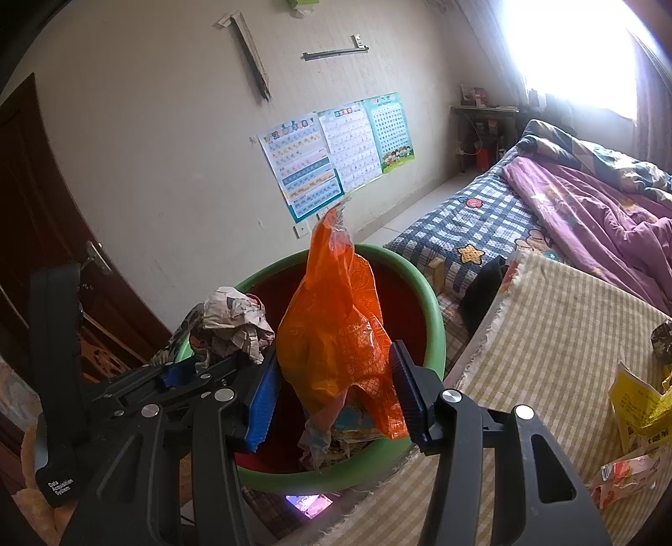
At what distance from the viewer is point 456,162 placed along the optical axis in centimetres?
227.0

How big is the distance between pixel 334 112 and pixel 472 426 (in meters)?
1.687

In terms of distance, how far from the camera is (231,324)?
165 millimetres

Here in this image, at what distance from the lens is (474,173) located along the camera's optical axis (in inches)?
88.08

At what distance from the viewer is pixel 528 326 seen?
19.3 cm

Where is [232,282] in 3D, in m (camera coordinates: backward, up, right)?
(-1.414, 0.001, -0.601)

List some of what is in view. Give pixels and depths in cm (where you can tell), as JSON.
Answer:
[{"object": "yellow wrapper", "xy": [639, 403]}, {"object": "red-and-white wrapper", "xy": [622, 475]}, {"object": "wad", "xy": [235, 324], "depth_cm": 16.6}, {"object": "bed", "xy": [588, 209]}, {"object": "orange plastic snack bag", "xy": [336, 328], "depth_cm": 10.4}]

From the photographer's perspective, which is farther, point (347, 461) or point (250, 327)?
point (250, 327)

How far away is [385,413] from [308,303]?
0.191 feet

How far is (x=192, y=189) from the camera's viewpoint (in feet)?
3.509

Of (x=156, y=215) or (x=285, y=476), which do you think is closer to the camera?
(x=285, y=476)

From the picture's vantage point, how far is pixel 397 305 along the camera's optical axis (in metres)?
0.234

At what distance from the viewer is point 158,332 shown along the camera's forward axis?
113.1 centimetres

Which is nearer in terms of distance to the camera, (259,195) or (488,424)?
(488,424)

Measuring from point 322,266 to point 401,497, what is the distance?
166 mm

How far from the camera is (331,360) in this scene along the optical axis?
101mm

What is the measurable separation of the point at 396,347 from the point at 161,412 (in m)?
0.095

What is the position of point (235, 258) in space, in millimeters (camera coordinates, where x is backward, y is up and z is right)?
(-1365, 140, -567)
